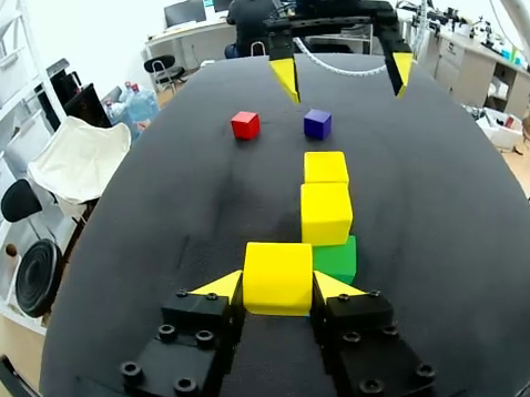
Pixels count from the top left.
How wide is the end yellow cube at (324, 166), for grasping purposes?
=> 1.2 in.
